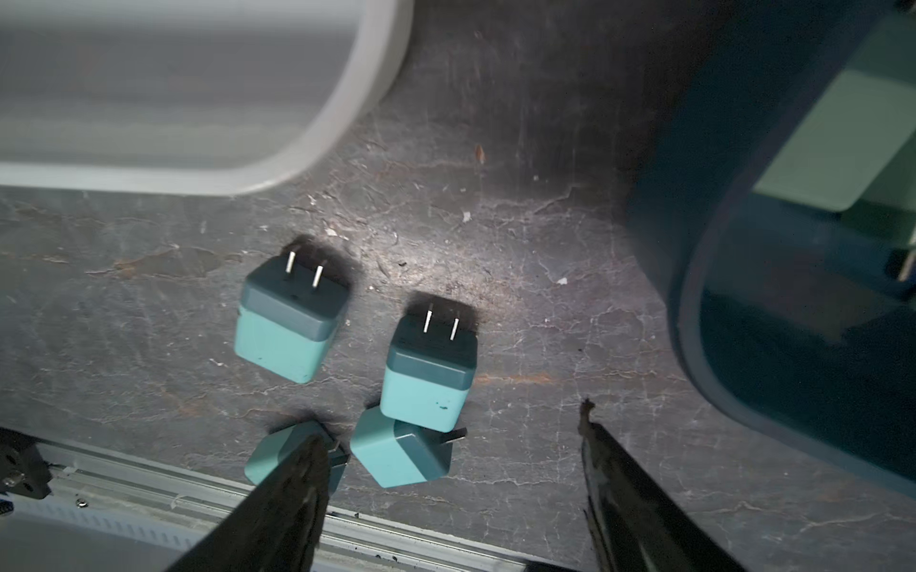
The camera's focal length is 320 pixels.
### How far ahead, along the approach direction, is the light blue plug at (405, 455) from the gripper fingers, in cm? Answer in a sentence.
Projected onto the approach axis, the distance from the fingertips to the light blue plug at (405, 455) comes to 5.2 cm.

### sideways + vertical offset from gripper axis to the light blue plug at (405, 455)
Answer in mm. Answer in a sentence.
To line the gripper up with the light blue plug at (405, 455) in its own frame, it should move 26 mm to the left and 68 mm down.

